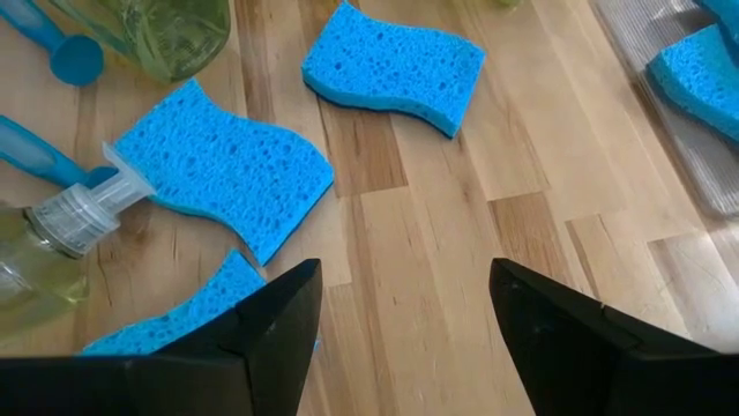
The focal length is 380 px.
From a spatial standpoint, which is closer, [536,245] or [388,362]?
[388,362]

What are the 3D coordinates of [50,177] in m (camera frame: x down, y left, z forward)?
(-0.016, 0.169, 0.192)

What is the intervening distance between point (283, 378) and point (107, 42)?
224mm

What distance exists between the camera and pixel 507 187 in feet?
0.76

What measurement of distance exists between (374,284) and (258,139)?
4.08 inches

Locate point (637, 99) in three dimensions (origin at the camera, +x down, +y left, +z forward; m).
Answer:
(-0.077, -0.187, 0.266)

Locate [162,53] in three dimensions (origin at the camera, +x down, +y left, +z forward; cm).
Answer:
(-8.6, 12.0, 20.8)

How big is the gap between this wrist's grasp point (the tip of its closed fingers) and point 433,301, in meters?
0.10

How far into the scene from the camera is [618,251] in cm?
22.2

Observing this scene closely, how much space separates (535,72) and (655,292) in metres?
0.16

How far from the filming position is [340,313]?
19.6cm

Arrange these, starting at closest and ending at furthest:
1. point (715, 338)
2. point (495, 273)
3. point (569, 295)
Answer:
point (569, 295), point (495, 273), point (715, 338)

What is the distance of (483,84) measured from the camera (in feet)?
0.85

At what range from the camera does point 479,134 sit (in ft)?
0.80

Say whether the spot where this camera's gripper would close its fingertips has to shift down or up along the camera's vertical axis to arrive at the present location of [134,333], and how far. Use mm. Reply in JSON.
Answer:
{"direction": "down", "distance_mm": 38}

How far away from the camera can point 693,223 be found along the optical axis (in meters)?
0.23

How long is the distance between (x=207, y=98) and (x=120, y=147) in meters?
0.05

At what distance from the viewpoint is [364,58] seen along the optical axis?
0.24 m

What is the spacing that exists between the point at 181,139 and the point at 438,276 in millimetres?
160

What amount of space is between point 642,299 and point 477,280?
97mm

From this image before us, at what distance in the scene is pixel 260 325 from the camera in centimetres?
6.6

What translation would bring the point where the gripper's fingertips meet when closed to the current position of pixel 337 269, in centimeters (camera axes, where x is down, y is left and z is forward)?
(1.5, 3.2, 9.5)

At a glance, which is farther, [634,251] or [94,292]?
[634,251]

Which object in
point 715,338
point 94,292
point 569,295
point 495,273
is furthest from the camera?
point 715,338

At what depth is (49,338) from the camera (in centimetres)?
17.9

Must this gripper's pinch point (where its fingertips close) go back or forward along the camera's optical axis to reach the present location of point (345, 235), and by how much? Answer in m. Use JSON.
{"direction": "forward", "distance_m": 0.102}

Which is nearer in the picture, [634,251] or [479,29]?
[634,251]
